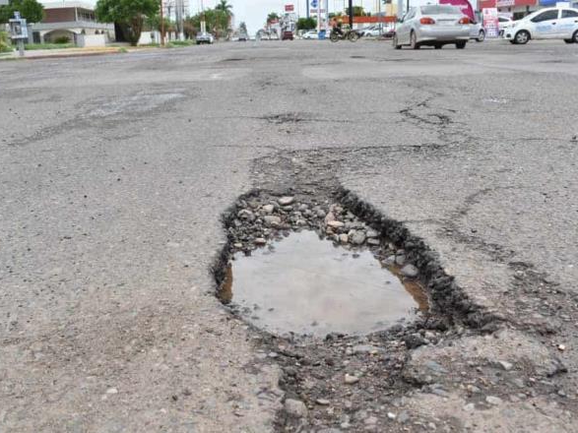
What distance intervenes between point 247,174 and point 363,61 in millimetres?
11932

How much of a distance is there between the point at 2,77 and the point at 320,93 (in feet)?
29.9

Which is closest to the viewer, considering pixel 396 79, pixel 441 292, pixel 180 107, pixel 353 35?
pixel 441 292

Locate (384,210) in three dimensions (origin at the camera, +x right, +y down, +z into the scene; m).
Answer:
(0.54, -0.04, 3.75)

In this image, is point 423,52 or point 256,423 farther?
point 423,52

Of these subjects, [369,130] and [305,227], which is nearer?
[305,227]

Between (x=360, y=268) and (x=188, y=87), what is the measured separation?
811 cm

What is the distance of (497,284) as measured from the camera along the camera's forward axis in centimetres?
271

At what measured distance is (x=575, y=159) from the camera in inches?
188

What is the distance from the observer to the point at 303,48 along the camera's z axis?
27.7 metres

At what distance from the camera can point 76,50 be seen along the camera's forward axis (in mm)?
44576

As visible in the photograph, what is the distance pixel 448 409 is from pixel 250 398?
1.88ft

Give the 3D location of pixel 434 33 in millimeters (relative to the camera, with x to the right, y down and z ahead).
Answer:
(4481, -5622, 20243)

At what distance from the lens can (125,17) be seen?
62.7m

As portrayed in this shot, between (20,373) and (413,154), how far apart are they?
370 centimetres

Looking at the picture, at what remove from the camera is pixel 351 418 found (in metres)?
1.87

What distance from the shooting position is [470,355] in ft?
7.17

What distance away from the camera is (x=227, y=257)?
3.28 meters

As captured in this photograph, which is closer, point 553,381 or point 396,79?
point 553,381

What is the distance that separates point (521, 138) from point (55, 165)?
3.85 metres

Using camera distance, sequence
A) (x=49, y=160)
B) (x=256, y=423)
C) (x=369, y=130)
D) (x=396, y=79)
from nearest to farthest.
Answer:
(x=256, y=423), (x=49, y=160), (x=369, y=130), (x=396, y=79)

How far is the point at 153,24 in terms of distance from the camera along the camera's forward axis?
7671cm

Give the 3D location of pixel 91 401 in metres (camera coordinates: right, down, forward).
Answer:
(-0.59, 0.55, 1.93)
